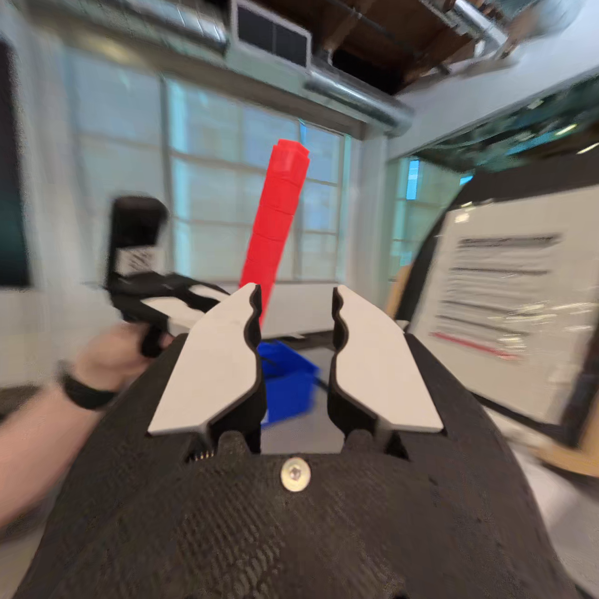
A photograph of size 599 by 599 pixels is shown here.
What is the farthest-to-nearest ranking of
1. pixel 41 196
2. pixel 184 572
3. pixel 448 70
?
pixel 448 70
pixel 41 196
pixel 184 572

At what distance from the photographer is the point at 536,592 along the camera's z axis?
0.124 ft

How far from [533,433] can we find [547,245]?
233 mm

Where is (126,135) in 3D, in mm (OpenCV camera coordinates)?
(-1628, -1548, 2369)

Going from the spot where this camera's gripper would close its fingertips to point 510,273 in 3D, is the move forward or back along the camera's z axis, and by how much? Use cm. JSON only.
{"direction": "forward", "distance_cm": 20.8}

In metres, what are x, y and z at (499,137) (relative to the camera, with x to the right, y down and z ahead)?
(2.634, -2.140, 3.312)

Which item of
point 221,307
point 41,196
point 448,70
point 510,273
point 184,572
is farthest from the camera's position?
point 448,70

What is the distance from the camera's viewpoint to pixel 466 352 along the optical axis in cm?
37.1

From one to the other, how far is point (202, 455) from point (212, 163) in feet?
10.60

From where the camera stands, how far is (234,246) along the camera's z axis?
2990 millimetres

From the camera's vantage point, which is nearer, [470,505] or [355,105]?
[470,505]

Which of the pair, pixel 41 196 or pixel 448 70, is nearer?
pixel 41 196

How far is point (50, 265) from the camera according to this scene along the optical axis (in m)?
2.17

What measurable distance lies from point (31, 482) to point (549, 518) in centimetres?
64.1

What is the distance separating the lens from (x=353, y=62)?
2.92 meters

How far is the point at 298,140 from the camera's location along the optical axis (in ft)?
10.44

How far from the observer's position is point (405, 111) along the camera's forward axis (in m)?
2.88

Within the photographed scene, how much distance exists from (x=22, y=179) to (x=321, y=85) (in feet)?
8.09

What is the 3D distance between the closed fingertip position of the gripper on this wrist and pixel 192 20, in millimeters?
2731

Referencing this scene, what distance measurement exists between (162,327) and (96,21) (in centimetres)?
328.6

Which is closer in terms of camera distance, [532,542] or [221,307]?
[532,542]

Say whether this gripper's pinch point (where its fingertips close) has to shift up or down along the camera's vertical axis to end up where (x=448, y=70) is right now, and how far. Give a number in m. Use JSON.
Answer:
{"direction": "up", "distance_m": 2.281}

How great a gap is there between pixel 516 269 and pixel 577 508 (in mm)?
344

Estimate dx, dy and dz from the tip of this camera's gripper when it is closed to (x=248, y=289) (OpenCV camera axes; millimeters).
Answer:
(-23, 2, -27)

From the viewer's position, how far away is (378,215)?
10.997 ft

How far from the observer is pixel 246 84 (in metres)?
2.68

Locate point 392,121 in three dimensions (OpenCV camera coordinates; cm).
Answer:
(107.6, -206.0, 290.3)
